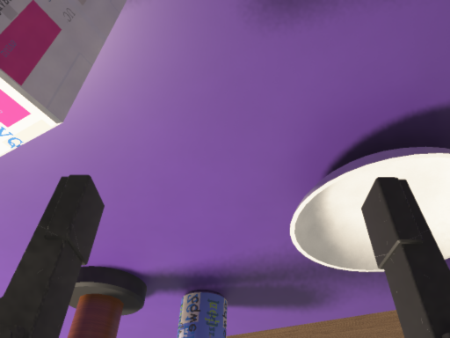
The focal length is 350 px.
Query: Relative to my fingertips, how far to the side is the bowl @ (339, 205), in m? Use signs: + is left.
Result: -0.080
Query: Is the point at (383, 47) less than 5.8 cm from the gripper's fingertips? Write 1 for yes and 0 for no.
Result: 0
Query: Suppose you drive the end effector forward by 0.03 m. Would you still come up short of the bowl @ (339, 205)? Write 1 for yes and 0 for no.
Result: 1
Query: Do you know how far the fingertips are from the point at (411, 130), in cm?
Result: 14.0
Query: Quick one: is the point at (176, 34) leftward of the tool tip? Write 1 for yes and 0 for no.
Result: 1
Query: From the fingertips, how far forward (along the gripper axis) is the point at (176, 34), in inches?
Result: 3.3
